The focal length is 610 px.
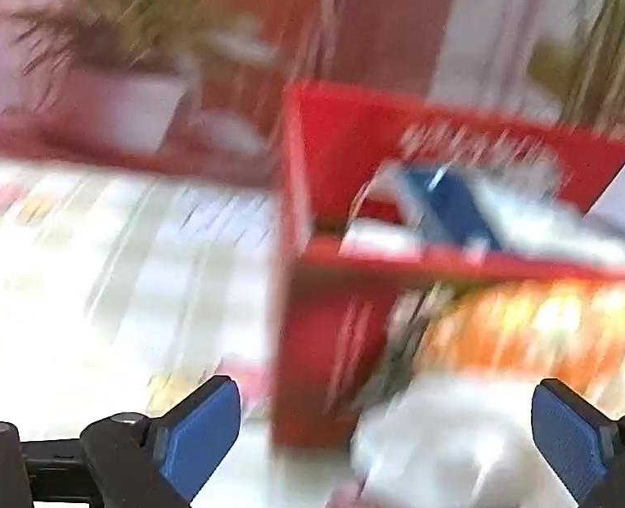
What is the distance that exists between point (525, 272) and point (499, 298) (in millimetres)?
17

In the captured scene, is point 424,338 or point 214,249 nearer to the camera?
point 424,338

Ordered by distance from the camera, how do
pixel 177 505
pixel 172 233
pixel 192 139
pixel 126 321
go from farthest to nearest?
pixel 192 139, pixel 172 233, pixel 126 321, pixel 177 505

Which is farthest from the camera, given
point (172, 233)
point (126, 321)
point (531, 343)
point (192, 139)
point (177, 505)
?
point (192, 139)

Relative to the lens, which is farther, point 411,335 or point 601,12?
point 601,12

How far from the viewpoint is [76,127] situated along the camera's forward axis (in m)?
0.65

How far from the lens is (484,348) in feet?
0.81

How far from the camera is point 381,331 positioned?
26.7cm

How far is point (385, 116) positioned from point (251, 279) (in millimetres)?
155

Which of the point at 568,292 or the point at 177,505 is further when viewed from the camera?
the point at 568,292

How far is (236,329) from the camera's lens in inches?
15.44

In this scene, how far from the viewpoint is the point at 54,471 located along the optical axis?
87 mm

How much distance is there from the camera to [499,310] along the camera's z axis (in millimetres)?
249

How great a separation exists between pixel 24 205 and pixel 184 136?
0.715 feet

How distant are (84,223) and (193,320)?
0.483 feet

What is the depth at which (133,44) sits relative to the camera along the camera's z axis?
23.40 inches

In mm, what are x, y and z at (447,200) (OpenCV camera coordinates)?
(76, -30, 334)

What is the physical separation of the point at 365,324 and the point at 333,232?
22.8cm

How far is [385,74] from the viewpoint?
23.15 inches

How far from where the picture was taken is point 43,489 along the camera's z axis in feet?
0.28

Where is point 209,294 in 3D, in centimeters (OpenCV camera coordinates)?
(-7.3, 2.9, 41.9)

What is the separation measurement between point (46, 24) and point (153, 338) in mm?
420

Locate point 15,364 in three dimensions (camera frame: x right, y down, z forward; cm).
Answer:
(-18.1, 6.7, 33.1)
